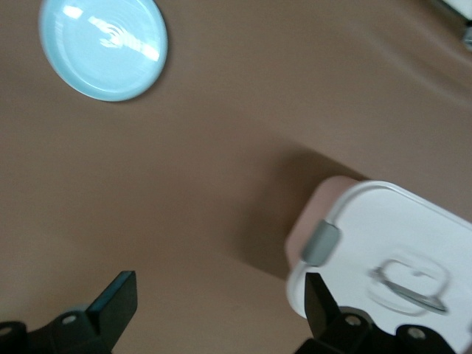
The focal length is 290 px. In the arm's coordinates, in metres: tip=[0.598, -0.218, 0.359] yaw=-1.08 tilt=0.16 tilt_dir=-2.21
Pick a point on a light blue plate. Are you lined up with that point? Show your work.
Light blue plate: pixel (105, 46)
Spot straight below the gripper: (218, 169)
Offset right in the picture ≈ -0.171 m
Offset up in the picture ≈ 0.207 m
Picture right, in the arm's axes = (cos(yaw), sin(yaw)) = (cos(-1.08), sin(-1.08)) = (0.471, -0.882)
Picture up, in the arm's axes = (-sin(yaw), cos(yaw)) = (0.882, 0.471)
Move = offset right * picture right + offset up * picture up = -0.171 * (0.471, -0.882) + 0.207 * (0.882, 0.471) = (0.102, 0.248) m
Goal = tip + move = (0.598, -0.218) + (0.102, 0.248) = (0.700, 0.030) m
Length of the move = sqrt(0.102^2 + 0.248^2) = 0.268 m
Lined up (within 0.02 m)? 0.268 >= 0.02, so no
